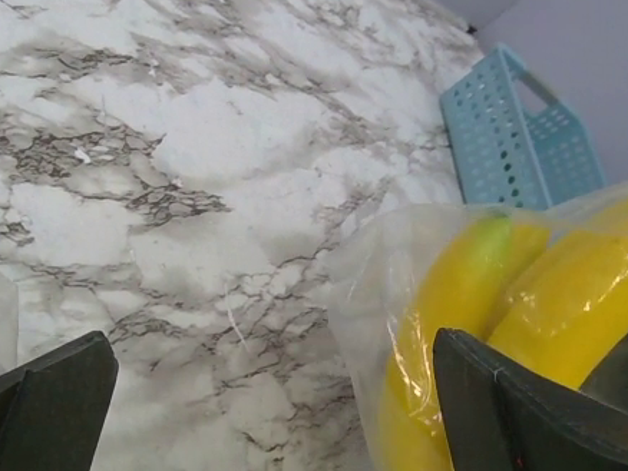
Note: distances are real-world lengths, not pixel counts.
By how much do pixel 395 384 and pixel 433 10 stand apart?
0.671 m

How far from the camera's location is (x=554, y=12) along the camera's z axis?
82.1 centimetres

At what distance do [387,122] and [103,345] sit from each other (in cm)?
43.7

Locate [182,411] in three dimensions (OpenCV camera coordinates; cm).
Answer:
(-6.3, 8.5, 26.3)

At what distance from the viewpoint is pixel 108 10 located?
13.44 inches

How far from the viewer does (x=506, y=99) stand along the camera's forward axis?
0.561 m

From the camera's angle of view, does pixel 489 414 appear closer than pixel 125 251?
Yes

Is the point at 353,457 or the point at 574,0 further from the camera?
the point at 574,0

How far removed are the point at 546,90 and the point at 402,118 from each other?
8.59 inches

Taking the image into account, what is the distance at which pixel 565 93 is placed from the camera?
80.3 cm

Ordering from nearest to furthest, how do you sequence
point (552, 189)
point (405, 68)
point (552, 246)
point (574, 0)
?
point (552, 246), point (405, 68), point (552, 189), point (574, 0)

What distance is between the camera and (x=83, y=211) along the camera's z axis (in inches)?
10.70

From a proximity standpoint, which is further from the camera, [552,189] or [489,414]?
[552,189]

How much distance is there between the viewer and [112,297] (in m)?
0.263

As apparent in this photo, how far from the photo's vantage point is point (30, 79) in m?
0.282

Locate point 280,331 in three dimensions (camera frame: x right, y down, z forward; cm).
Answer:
(-2.0, 5.7, 32.9)

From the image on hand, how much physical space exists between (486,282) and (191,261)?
16.0 cm

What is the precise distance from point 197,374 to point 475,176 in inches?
15.46

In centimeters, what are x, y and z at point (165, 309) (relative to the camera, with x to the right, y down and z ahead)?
(-7.5, 3.8, 28.0)

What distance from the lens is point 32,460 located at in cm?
9.8

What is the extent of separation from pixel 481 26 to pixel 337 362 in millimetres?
716

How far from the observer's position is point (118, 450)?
0.233 metres

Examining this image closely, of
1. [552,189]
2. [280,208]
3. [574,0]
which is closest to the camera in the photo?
[280,208]
